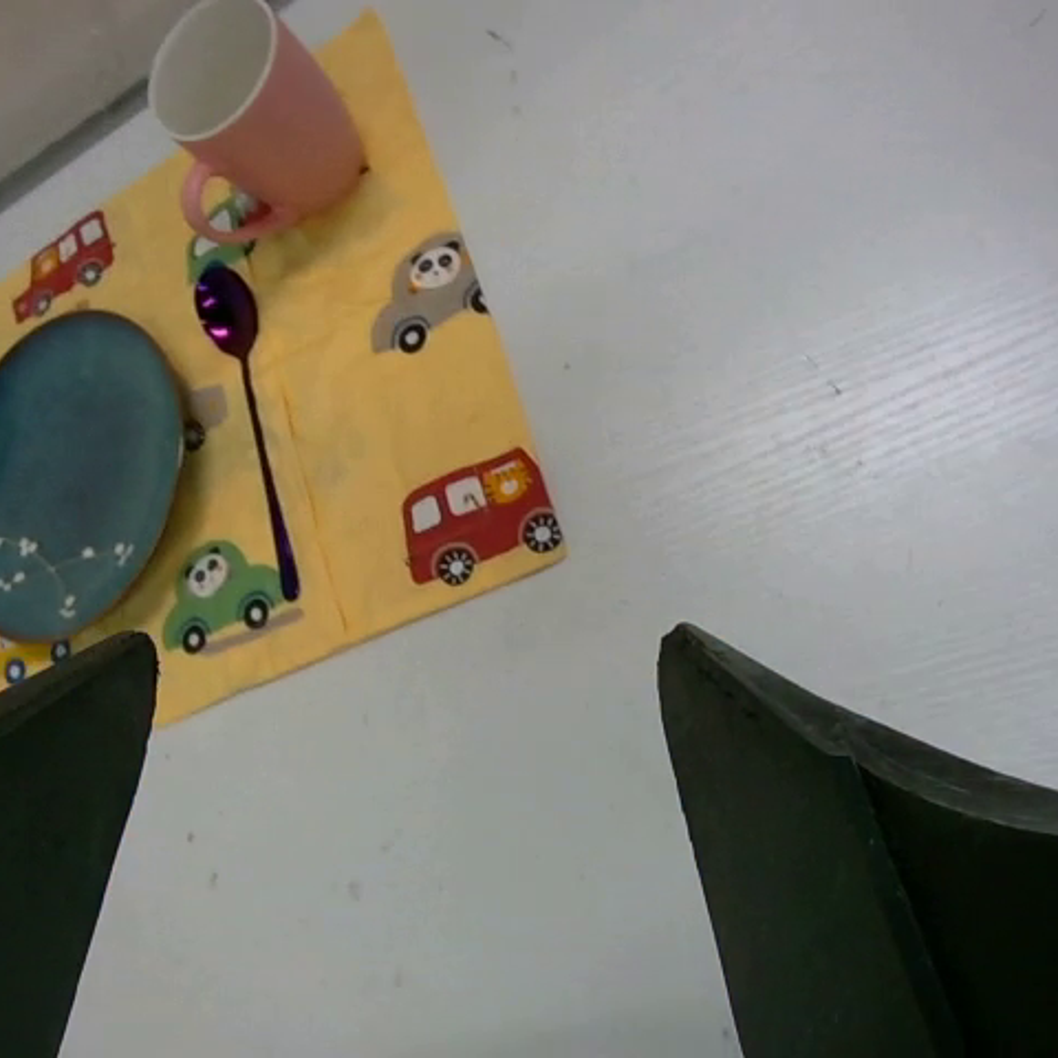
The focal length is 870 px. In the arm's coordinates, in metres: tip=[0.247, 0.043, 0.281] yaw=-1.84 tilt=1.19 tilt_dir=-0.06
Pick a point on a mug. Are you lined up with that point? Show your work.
Mug: pixel (258, 113)
Spot straight below the gripper: (707, 721)
Gap right in the image ≈ -0.166 m
Gap up in the image ≈ 0.292 m
Image right, in the arm's axes = (cos(yaw), sin(yaw)) = (cos(-1.84), sin(-1.84)) = (-0.266, -0.964)
Image up, in the arm's axes = (-sin(yaw), cos(yaw)) = (0.964, -0.266)
Move = gap right · image right + gap up · image up = -0.166 · (-0.266, -0.964) + 0.292 · (0.964, -0.266) = (0.326, 0.082) m
Target = tip + move = (0.247, 0.043) + (0.326, 0.082) = (0.573, 0.125) m
Length of the move = √(0.326² + 0.082²) = 0.336 m
Lined up (within 0.02 m)? 0.336 ≥ 0.02, so no
